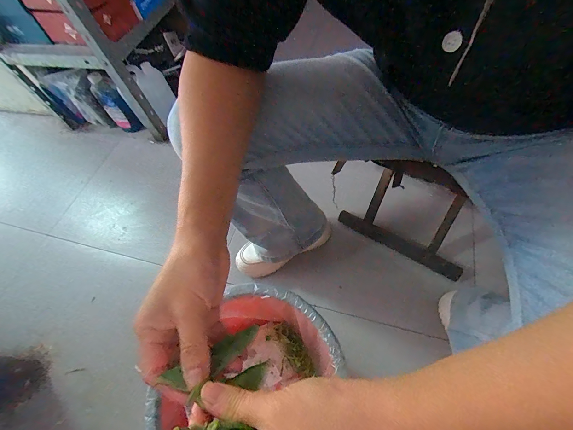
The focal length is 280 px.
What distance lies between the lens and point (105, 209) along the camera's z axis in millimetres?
864

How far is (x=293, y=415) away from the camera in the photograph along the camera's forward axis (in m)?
0.149

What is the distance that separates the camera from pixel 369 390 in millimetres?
154

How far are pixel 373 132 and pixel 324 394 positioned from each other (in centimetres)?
33.4

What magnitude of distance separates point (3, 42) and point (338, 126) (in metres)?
1.105

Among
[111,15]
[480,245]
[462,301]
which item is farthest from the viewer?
[111,15]

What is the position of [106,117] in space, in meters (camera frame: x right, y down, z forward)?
(-0.683, -0.371, 1.052)

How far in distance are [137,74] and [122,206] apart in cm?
41.2

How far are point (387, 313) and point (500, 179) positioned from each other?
1.363 ft

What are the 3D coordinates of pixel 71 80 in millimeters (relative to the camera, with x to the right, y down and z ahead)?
(-697, -437, 902)

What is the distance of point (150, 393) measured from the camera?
1.138 feet

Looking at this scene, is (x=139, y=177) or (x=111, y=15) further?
(x=139, y=177)

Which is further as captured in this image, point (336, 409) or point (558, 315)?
point (558, 315)

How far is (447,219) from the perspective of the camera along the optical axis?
23.08 inches

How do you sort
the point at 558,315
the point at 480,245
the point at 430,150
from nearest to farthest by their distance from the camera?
the point at 558,315 → the point at 430,150 → the point at 480,245

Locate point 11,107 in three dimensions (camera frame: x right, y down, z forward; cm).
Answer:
(-144.0, -56.6, 145.8)

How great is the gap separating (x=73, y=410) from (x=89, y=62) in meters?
0.845

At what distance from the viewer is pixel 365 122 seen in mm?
384

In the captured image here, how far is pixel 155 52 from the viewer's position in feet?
3.003

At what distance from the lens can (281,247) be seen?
0.597m

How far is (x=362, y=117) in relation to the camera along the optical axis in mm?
382

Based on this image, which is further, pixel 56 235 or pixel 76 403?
pixel 56 235

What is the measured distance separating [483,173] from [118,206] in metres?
0.930
